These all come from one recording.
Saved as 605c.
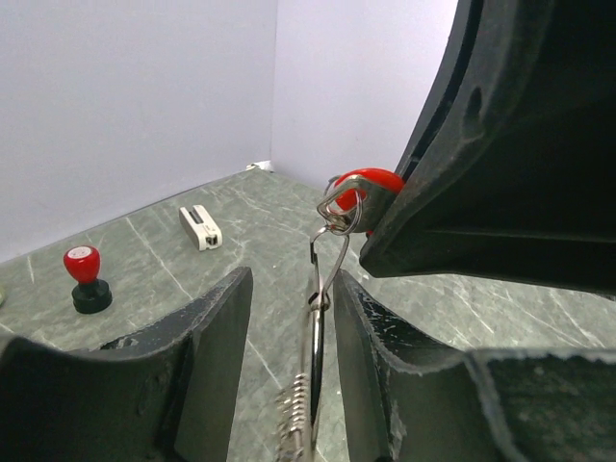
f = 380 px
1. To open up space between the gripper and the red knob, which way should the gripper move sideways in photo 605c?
Right
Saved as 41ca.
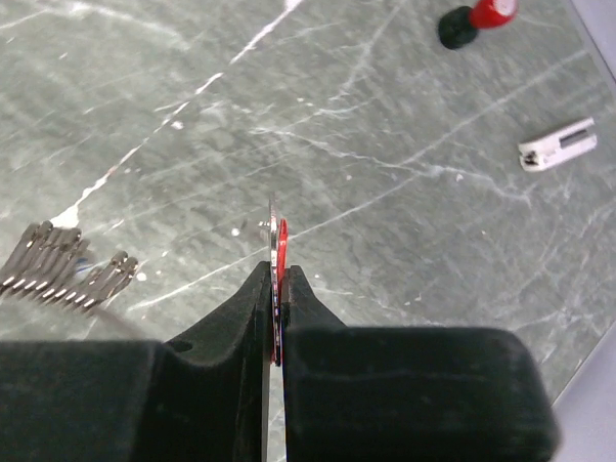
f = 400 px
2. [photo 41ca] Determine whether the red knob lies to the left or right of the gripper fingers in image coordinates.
Right
